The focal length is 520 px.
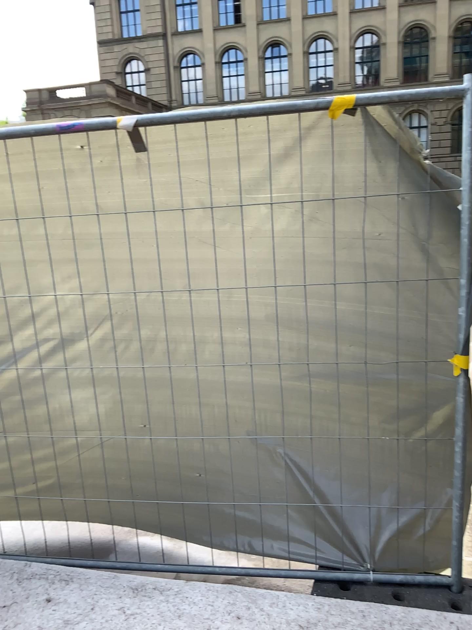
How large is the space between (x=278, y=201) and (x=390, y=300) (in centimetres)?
56

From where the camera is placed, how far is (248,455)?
96.5 inches

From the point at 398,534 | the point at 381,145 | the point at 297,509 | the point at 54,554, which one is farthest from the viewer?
the point at 54,554

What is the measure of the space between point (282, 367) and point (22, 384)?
51.2 inches

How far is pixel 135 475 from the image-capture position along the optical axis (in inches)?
103

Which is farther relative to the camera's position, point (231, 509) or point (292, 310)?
point (231, 509)

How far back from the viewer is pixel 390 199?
1823 millimetres

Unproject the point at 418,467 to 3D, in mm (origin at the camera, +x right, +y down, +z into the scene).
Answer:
(738, 629, 2137)

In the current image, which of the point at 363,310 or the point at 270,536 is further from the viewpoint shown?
the point at 270,536

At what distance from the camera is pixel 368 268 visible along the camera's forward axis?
195cm

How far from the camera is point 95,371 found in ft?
8.24

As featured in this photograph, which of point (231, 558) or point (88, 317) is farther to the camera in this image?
point (88, 317)

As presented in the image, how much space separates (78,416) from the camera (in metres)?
2.60

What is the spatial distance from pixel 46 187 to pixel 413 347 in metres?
1.56

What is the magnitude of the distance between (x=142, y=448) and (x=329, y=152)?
64.9 inches

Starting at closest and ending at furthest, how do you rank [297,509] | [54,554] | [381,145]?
[381,145] < [297,509] < [54,554]

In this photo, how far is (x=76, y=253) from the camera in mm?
2271

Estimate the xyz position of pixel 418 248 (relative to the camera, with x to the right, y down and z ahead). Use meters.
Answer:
(0.64, -0.23, 1.84)

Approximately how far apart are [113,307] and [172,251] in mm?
416

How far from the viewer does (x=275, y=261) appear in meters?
2.08

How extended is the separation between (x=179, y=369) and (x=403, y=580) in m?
1.27

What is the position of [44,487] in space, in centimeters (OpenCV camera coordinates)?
(-99, 90, 270)

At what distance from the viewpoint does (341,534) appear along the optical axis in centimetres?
221
